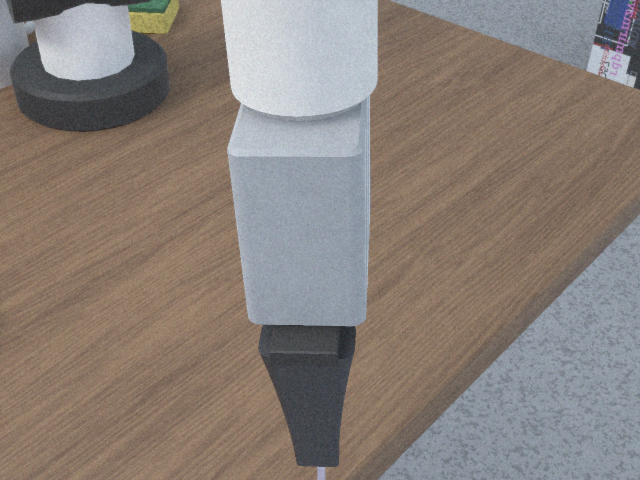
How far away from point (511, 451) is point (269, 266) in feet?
4.750

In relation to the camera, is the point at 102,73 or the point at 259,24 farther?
the point at 102,73

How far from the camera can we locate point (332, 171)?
0.215 meters

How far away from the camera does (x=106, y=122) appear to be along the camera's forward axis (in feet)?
2.265

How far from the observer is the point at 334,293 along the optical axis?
0.240m

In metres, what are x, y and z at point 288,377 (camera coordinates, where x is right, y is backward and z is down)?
(-0.010, -0.256, 0.042)

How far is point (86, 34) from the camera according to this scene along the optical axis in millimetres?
668

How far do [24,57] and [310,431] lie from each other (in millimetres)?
554

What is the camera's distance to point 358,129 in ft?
0.722

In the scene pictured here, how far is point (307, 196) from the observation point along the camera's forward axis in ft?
0.723

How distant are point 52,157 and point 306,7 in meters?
0.508

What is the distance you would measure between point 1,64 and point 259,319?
584mm

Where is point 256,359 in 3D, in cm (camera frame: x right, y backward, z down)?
(-3.8, -50.2, 7.1)

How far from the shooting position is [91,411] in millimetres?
470

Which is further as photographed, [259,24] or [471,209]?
[471,209]

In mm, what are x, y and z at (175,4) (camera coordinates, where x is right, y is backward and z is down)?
(-148, -863, -242)

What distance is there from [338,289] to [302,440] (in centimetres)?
7.0

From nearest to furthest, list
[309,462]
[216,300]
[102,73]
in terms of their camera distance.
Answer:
[309,462] → [216,300] → [102,73]

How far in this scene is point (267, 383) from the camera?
48.8 cm

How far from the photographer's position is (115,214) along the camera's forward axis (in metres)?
0.610

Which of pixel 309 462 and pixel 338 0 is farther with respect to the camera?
pixel 309 462

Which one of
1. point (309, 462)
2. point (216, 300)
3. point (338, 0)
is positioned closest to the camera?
point (338, 0)

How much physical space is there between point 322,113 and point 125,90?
498 millimetres
